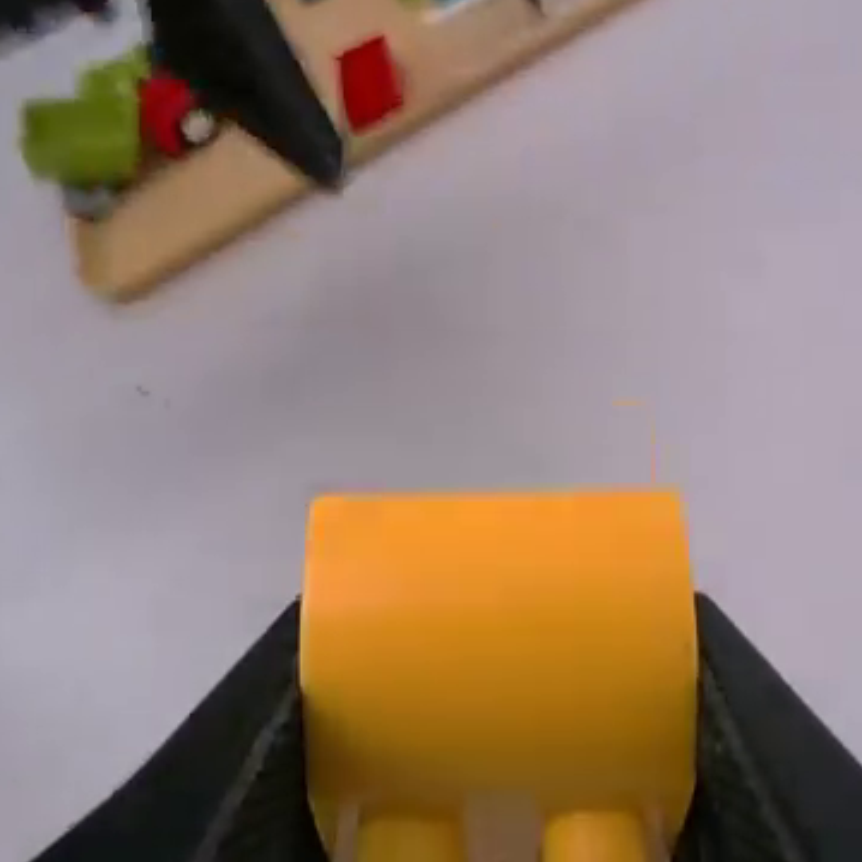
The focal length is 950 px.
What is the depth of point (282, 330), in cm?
44.6
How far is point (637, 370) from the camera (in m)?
0.35
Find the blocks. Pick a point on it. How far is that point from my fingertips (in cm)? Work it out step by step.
Where the fingertips would meet: pixel (506, 647), depth ≈ 9.5 cm
Blocks: pixel (370, 80), depth ≈ 51.1 cm
Ahead = object depth - fingertip depth = 51.1 - 9.5 = 41.6 cm
Right of the fingertips ≈ -7.1 cm
Down from the fingertips ≈ -15.5 cm
Distance = √(ahead² + right² + down²) = √(41.6² + (-7.1)² + (-15.5)²) = 45.0 cm
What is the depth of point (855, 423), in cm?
30.6
